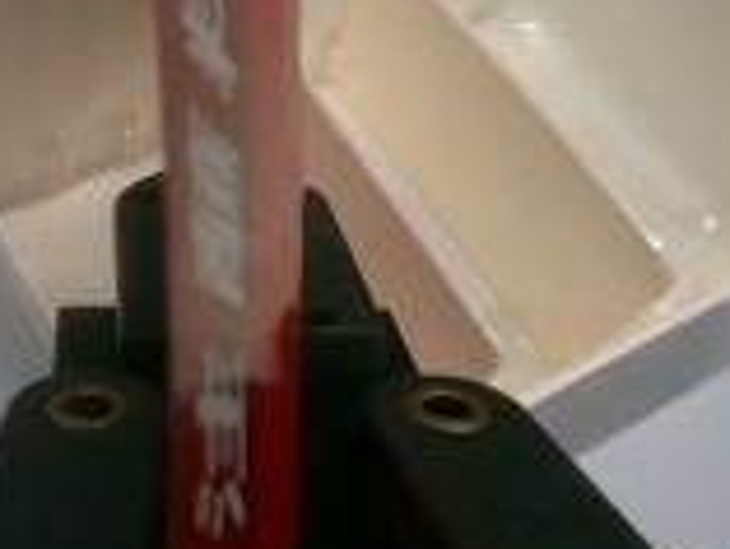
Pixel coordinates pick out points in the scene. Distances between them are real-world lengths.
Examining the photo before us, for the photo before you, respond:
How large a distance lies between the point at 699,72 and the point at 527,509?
0.29 m

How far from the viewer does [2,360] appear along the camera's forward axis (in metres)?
0.27

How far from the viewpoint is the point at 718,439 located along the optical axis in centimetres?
31.5

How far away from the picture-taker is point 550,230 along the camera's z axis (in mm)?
284

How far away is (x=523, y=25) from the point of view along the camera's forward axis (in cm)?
37.4

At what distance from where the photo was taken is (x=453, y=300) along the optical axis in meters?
0.24

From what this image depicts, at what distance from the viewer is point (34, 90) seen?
27.0 centimetres

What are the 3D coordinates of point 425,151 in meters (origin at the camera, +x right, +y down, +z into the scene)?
(0.017, -0.037, 0.316)

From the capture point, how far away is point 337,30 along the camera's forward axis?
0.32 metres

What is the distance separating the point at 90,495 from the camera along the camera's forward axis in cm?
6.6

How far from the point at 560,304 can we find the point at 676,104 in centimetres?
9.3

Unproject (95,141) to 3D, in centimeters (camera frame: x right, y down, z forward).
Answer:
(-8.2, -4.1, 30.0)

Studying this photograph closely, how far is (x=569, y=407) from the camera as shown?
1.012 feet

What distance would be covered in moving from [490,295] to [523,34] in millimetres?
109

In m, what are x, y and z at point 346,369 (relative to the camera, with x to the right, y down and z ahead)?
(-0.002, 0.008, 0.085)

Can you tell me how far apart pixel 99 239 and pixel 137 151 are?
0.03m
